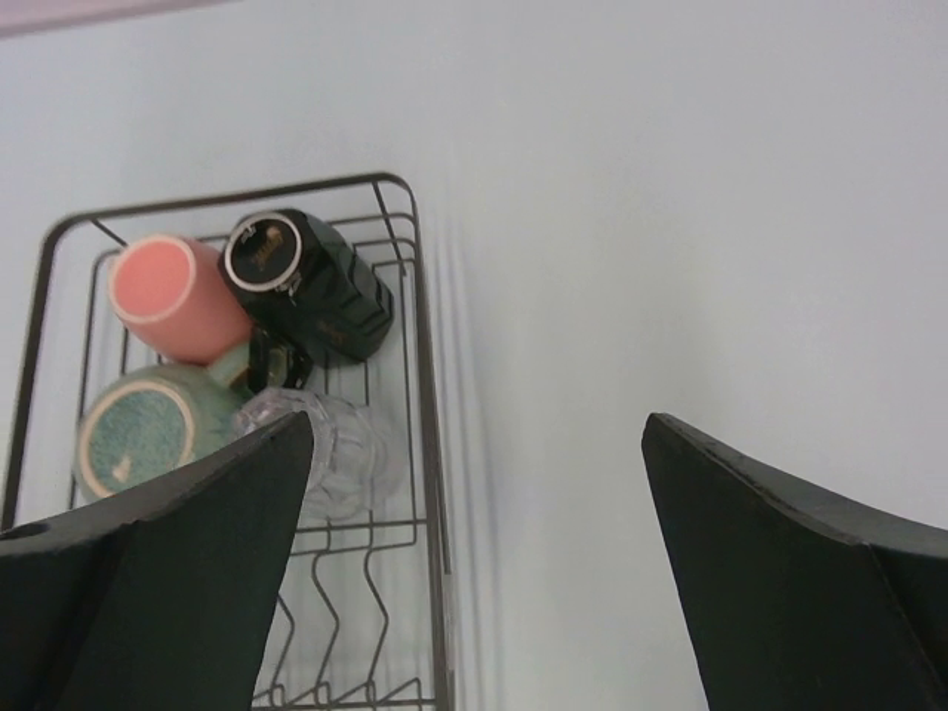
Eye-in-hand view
> Could you say whether the black cup @ 291,270 or the pink mug is closer to the end effector tips? Use a full sentence.
Of the black cup @ 291,270 and the pink mug, the one closer to the gripper's fingertips is the black cup.
> How far are the fingers' ends from the green cup @ 159,418 (inches)? No need to be exact. Use a full sentence.
The distance separating the green cup @ 159,418 from the fingertips is 10 inches.
> Left or right: which way must the jaws travel to line up with the rack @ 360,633? Use a full sentence.
To center on the rack, the arm must translate left.
